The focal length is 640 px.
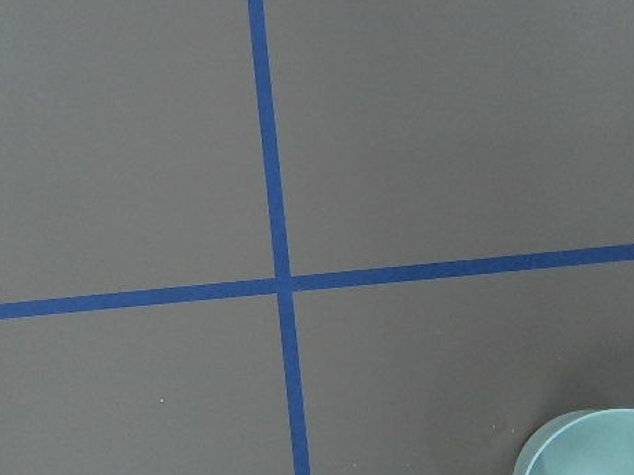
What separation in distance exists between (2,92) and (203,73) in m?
0.136

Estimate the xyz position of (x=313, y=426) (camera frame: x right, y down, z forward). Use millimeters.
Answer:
(-2, 122, 415)

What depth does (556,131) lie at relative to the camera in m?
0.426

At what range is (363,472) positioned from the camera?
0.415 m

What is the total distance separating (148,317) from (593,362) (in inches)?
11.31

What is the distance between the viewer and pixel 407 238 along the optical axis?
1.379 ft

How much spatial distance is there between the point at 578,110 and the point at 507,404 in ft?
0.638

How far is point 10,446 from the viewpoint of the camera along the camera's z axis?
1.338 feet

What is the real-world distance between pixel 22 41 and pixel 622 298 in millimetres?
427

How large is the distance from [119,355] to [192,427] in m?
0.067

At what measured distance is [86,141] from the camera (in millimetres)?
415

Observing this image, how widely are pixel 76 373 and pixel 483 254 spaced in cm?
27.6

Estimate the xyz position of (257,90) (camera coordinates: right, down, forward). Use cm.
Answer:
(-4.0, -9.8, 42.0)

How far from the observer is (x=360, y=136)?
0.421 m

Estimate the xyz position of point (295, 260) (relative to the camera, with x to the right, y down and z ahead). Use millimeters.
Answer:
(-14, 15, 418)

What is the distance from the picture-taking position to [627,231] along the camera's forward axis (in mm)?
425

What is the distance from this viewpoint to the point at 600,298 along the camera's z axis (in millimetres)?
423

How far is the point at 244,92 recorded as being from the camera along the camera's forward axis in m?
0.420
